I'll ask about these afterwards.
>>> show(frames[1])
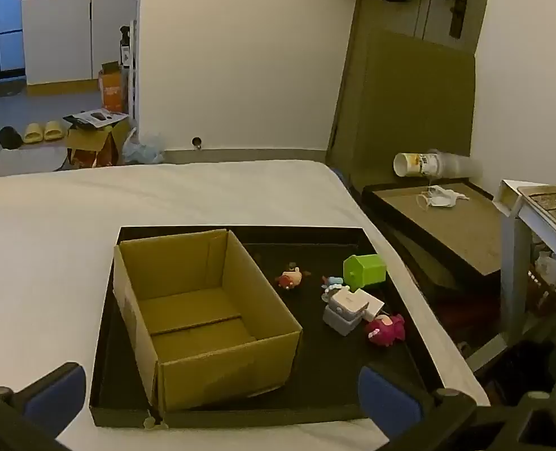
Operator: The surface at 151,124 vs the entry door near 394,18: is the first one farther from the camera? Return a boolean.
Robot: True
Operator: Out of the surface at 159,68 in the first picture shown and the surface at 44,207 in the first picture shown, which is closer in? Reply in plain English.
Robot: Closer: the surface at 44,207 in the first picture shown
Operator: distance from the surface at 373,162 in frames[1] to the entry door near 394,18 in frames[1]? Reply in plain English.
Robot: They're about 0.77 m apart.
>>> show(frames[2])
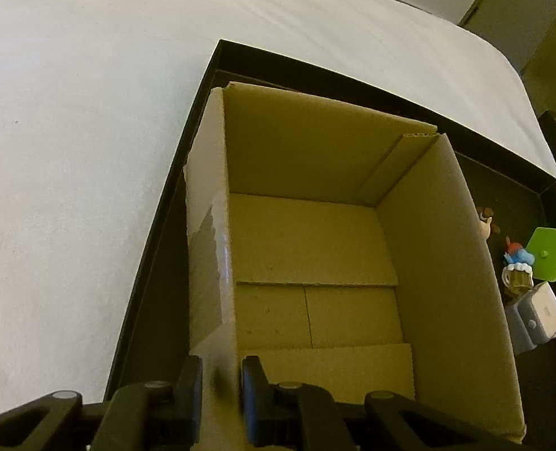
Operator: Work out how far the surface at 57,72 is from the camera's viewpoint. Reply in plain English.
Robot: Depth: 0.31 m.
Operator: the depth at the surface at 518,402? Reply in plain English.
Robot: 0.17 m.
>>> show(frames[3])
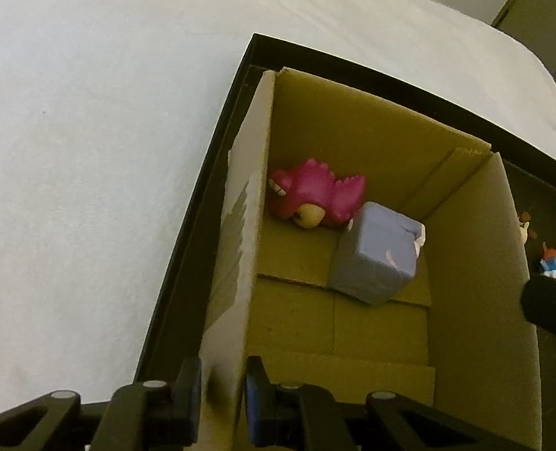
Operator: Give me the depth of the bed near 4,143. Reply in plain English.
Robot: 0.26 m from the camera.
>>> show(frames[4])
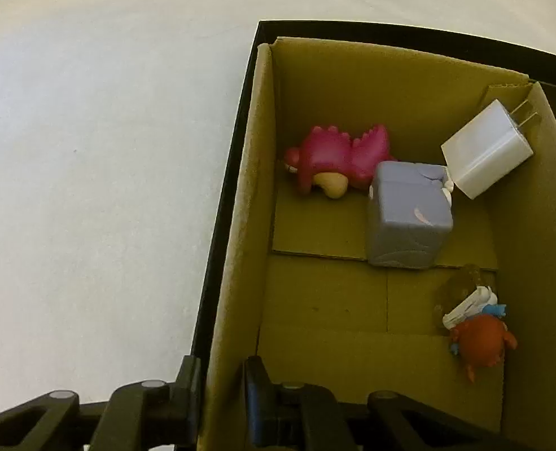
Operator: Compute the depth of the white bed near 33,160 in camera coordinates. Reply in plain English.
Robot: Roughly 0.31 m.
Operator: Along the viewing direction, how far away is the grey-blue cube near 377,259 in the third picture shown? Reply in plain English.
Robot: 0.22 m.
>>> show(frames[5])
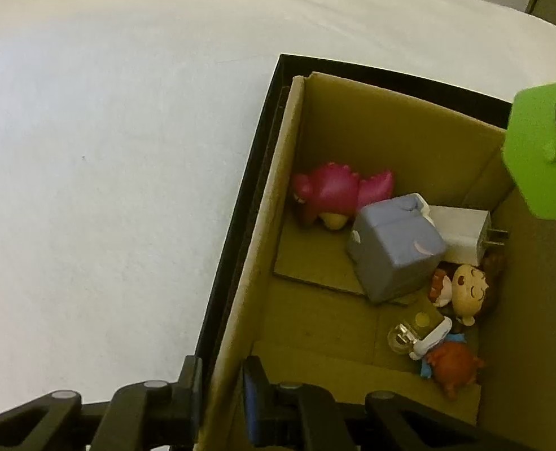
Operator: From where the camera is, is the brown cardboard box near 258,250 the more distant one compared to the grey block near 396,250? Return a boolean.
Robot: False
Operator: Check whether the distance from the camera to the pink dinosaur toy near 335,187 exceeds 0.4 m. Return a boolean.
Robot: False
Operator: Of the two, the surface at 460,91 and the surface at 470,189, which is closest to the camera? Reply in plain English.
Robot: The surface at 470,189 is nearer the lens.
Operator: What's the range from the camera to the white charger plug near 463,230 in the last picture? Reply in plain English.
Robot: About 0.23 m from the camera.
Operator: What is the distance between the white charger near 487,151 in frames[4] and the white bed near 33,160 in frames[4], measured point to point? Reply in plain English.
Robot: It comes to 0.33 m.
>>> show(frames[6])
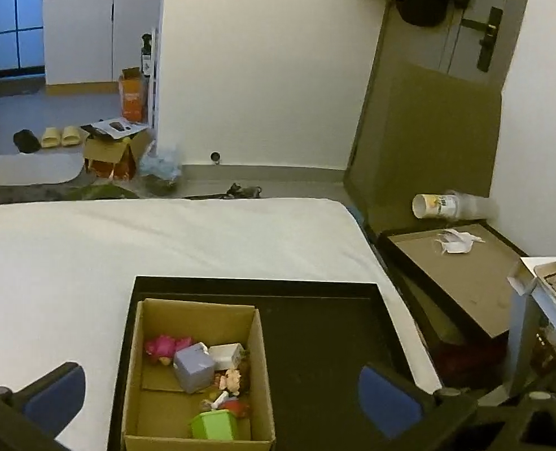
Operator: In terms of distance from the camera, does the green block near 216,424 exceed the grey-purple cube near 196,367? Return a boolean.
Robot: False
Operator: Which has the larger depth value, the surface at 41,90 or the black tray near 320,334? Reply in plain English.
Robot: I think the surface at 41,90.
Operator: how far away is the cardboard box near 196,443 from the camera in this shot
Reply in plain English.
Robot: Roughly 0.36 m from the viewpoint.
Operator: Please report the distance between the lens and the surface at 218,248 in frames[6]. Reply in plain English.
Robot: Maybe 0.78 m.
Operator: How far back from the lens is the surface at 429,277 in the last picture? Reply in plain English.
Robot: Estimated at 0.78 m.
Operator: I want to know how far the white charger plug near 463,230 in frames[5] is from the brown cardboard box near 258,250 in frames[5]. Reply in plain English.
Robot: Around 0.14 m.
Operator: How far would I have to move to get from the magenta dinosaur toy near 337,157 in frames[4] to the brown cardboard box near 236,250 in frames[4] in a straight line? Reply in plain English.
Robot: Roughly 0.11 m.
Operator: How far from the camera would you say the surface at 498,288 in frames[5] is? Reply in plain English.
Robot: It's about 0.23 m away.
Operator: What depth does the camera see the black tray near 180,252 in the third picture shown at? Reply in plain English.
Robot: It's about 0.24 m away.
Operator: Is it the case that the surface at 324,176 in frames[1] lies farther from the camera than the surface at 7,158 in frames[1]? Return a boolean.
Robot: False
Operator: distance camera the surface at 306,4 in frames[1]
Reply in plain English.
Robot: Around 1.61 m.
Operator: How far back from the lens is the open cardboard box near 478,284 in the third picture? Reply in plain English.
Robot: That's 0.22 m.
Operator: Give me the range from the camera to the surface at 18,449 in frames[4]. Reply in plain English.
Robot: 0.06 m from the camera.
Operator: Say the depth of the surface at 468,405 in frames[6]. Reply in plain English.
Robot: The surface at 468,405 in frames[6] sits about 0.08 m away.
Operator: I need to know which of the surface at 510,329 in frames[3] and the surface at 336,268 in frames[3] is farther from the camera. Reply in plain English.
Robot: It would be the surface at 336,268 in frames[3].
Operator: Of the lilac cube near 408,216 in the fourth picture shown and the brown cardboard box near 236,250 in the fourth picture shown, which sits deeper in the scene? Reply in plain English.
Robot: I'd go with the lilac cube.
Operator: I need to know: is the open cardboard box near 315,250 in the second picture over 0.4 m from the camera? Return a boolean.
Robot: False
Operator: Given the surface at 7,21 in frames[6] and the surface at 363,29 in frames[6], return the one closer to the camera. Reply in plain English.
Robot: The surface at 363,29 in frames[6] is closer.
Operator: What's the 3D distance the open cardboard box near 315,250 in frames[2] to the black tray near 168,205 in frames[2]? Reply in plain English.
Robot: Just about 0.10 m.
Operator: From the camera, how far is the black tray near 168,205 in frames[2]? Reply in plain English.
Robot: Roughly 0.27 m.
